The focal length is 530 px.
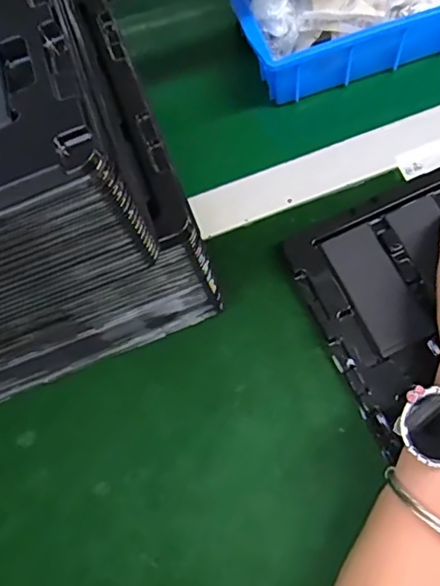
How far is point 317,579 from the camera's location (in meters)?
0.361

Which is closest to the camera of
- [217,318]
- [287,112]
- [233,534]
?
[233,534]

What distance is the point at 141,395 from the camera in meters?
0.409

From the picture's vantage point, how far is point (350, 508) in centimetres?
36.7

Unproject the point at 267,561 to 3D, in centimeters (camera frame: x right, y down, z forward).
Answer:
(3.3, 17.9, 37.0)

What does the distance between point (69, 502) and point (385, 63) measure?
0.438 meters

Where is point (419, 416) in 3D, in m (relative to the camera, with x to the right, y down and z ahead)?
(0.117, 0.071, 0.308)

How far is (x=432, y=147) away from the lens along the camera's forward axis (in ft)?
1.417

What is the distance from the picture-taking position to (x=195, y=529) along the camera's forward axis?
1.250 feet

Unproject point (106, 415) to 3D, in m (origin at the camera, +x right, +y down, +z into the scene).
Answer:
(-0.083, 0.089, 0.407)

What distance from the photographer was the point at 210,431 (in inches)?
15.70

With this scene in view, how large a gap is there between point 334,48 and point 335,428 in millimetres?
296

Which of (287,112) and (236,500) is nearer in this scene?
(236,500)

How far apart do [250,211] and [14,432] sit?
0.248 metres

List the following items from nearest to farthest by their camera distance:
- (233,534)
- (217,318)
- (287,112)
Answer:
(233,534) < (217,318) < (287,112)

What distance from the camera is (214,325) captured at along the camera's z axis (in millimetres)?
416

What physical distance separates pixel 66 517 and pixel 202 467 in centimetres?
9.9

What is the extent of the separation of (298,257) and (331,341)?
2.70 inches

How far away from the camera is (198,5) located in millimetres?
496

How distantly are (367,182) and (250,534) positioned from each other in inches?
11.16

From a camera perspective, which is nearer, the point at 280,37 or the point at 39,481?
the point at 39,481

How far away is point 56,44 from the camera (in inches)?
8.83

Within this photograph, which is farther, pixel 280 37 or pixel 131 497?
pixel 280 37
